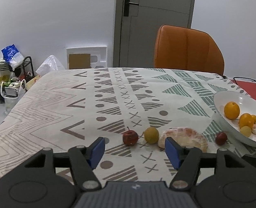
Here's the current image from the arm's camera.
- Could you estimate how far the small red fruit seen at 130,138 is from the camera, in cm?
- approx. 23.7 centimeters
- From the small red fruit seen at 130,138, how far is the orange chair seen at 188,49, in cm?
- approx. 75.4 centimeters
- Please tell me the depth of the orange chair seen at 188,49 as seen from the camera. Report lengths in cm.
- approx. 79.4 centimeters
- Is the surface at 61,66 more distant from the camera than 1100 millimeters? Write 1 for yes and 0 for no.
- 1
